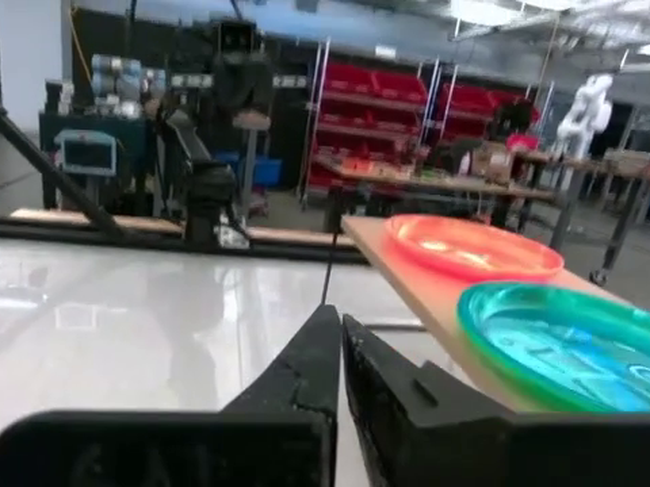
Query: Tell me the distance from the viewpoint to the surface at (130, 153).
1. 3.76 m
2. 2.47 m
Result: 2. 2.47 m
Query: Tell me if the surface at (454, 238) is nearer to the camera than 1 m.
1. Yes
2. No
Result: 1. Yes
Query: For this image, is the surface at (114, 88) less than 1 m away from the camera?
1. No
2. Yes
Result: 1. No
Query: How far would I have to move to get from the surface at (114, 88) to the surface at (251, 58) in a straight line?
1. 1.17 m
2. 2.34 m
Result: 2. 2.34 m
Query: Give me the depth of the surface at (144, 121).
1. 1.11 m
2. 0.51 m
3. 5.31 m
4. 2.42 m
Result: 4. 2.42 m
